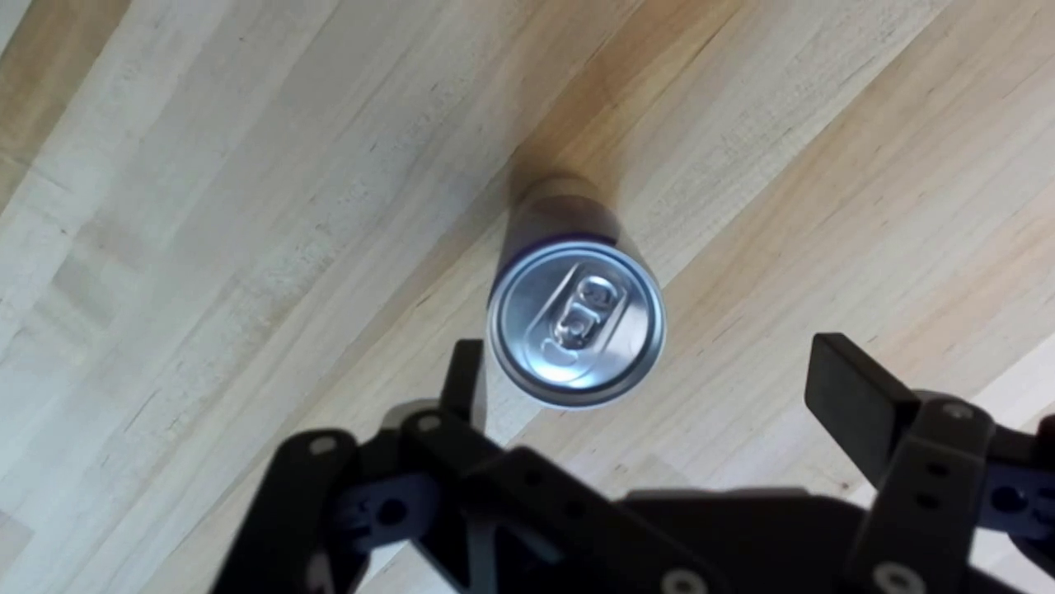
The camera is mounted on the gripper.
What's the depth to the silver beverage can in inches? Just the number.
6.7
